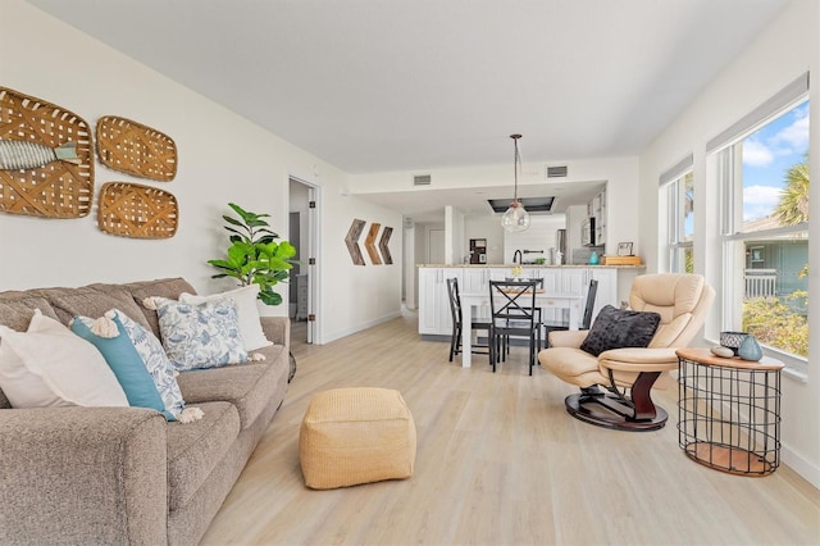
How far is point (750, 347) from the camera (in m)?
2.16
